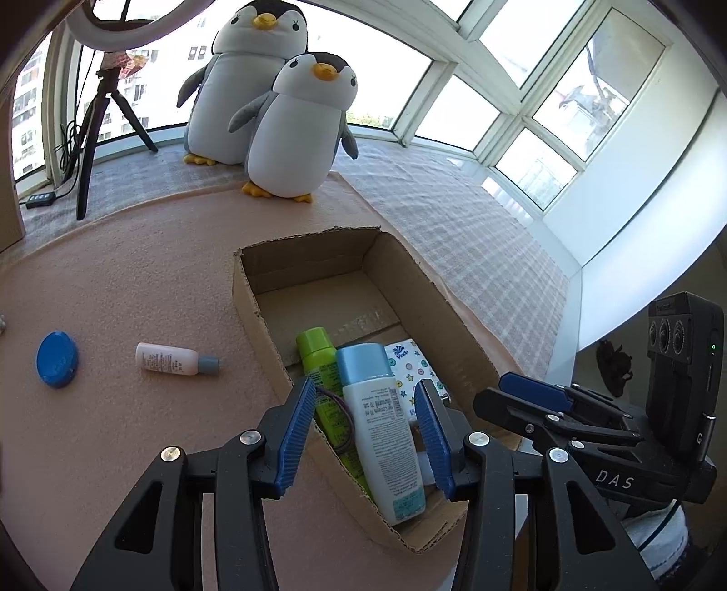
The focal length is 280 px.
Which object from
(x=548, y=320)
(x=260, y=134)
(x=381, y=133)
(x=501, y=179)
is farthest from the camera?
(x=501, y=179)

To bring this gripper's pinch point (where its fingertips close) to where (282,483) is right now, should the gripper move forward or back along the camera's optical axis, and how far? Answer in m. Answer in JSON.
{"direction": "back", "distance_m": 0.064}

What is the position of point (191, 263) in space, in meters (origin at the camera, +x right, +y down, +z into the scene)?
(-0.179, -0.048, 0.246)

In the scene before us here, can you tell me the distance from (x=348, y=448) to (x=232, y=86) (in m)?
0.454

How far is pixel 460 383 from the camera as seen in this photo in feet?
0.893

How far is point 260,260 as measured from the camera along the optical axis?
0.743ft

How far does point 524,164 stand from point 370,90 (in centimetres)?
101.3

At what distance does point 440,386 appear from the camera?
24.3 cm

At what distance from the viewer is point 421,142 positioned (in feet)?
2.830

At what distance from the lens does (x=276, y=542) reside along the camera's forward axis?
144 millimetres

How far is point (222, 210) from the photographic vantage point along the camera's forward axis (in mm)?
305

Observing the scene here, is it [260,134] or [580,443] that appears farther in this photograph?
[260,134]

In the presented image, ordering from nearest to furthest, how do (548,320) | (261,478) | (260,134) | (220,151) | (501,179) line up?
(261,478) → (260,134) → (220,151) → (548,320) → (501,179)

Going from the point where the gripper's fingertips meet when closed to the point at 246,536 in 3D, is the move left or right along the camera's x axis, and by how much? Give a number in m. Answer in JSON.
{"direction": "left", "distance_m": 0.026}

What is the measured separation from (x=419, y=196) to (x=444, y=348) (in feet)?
1.336

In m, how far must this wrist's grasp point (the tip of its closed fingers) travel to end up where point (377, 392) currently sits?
0.072

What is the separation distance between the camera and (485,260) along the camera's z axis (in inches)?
20.64

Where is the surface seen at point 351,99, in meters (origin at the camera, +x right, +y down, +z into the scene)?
(-0.017, -0.262, 0.277)

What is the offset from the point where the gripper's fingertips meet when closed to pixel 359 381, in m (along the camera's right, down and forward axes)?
(-0.004, 0.017, 0.068)

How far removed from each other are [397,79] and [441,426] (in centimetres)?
85.3

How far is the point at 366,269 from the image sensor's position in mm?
330

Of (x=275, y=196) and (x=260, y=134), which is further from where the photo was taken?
(x=275, y=196)

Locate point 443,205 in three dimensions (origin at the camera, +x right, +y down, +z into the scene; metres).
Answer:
(0.182, -0.243, 0.600)

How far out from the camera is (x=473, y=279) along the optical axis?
0.456 metres

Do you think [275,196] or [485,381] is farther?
[275,196]

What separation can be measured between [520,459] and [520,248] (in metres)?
0.769

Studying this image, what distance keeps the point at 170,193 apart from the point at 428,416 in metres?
0.396
